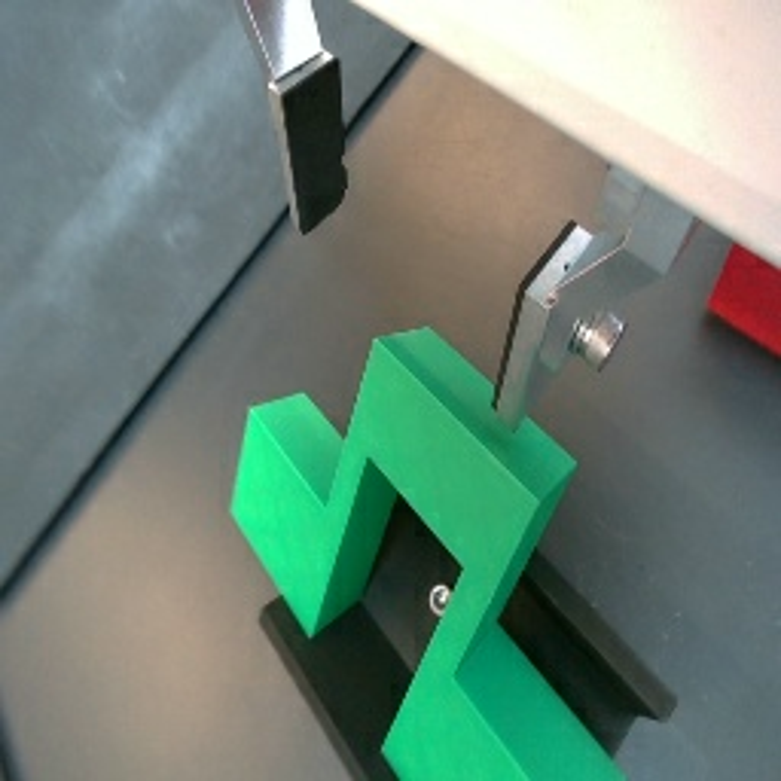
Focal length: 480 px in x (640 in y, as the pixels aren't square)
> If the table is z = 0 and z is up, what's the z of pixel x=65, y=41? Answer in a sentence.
It's 0.096 m up.
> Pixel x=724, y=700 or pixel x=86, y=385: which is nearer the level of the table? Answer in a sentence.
Pixel x=724, y=700 is lower.
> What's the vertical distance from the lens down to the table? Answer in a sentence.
It's 0.217 m up.
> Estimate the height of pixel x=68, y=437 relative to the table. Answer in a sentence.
Its height is 0.020 m.
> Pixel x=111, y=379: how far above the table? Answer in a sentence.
It's 0.020 m up.
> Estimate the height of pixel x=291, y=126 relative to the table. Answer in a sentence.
It's 0.125 m up.
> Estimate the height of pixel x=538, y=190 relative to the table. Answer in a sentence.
It's 0.000 m up.
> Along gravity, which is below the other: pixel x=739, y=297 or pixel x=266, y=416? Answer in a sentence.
Pixel x=739, y=297 is lower.
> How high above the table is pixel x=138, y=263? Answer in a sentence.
It's 0.036 m up.
